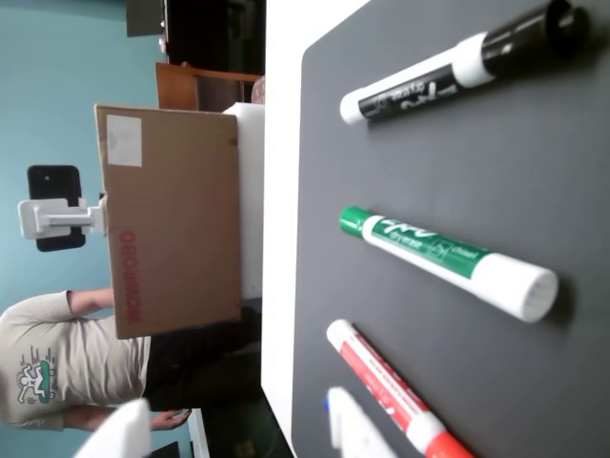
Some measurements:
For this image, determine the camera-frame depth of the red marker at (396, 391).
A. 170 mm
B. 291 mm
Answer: A
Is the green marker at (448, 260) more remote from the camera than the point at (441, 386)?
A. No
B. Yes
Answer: A
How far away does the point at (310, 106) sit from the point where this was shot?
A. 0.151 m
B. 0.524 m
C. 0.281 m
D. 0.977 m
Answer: C
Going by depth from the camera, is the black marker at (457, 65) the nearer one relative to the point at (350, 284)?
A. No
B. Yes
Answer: B
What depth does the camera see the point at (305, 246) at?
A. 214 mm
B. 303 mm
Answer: B
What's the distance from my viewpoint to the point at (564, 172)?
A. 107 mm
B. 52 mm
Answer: A
